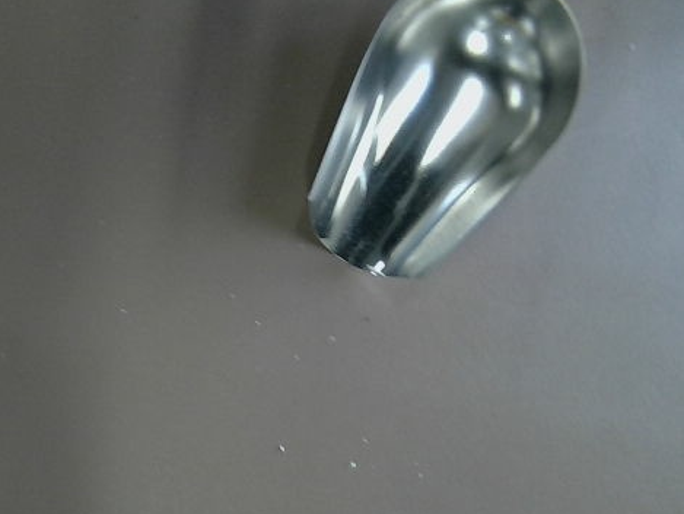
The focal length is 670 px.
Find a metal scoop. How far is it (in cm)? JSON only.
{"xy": [464, 88], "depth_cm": 31.3}
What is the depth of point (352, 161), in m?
0.314
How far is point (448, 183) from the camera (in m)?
0.322
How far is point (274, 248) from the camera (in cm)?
33.7
